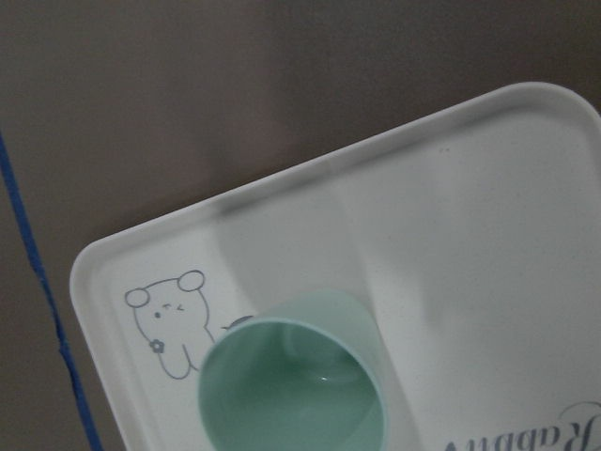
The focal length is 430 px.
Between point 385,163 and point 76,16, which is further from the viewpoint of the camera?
point 76,16

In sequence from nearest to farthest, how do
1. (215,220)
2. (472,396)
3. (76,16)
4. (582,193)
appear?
1. (582,193)
2. (472,396)
3. (215,220)
4. (76,16)

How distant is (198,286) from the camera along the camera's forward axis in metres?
0.295

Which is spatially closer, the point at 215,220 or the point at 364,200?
the point at 364,200

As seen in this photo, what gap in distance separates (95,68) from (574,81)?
0.302 meters

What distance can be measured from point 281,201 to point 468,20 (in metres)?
0.148

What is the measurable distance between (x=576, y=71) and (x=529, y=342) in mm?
147

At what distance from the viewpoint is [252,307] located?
0.933 ft

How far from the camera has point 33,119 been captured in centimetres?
32.6

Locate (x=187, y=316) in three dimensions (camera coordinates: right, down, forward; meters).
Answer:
(-0.078, 0.064, 0.300)

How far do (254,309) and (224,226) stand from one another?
2.26 inches

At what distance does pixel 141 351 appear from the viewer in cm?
31.2

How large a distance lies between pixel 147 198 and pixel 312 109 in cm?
13.1

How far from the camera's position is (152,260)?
302 millimetres

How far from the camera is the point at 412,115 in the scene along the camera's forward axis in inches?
9.86

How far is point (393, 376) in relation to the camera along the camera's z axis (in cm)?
26.4

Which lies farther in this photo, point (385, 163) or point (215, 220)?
point (215, 220)

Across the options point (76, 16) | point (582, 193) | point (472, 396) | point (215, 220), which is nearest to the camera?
point (582, 193)

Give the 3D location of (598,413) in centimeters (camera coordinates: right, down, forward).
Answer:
(16.3, 10.4, 23.5)

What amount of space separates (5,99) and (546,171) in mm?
378

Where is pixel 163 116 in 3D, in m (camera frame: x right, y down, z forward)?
(-0.093, -0.073, 0.295)

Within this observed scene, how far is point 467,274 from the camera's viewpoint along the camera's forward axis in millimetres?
246

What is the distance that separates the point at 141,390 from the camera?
31.5 cm
